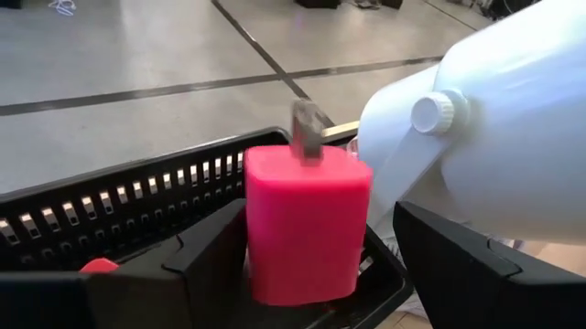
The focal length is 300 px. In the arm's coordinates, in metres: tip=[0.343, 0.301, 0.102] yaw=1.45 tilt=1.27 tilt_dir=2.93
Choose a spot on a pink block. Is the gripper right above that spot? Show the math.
Pink block: at (307, 229)
Going straight down, the gripper lands at: (322, 218)
Gap right in the picture ≈ -0.011 m
Gap up in the picture ≈ -0.018 m
Picture right, in the arm's axes = (cos(yaw), sin(yaw)) = (cos(1.45), sin(1.45)) = (0.121, 0.993)
Picture up, in the arm's axes = (-sin(yaw), cos(yaw)) = (-0.993, 0.121)
Move = gap right × picture right + gap up × picture up = -0.011 × (0.121, 0.993) + (-0.018) × (-0.993, 0.121) = (0.017, -0.013) m
Target = tip + move = (0.343, 0.301) + (0.017, -0.013) = (0.360, 0.288) m
Length of the move = √(0.017² + (-0.013)²) = 0.021 m
Lined up (within 0.02 m)? 0.021 ≥ 0.02, so no
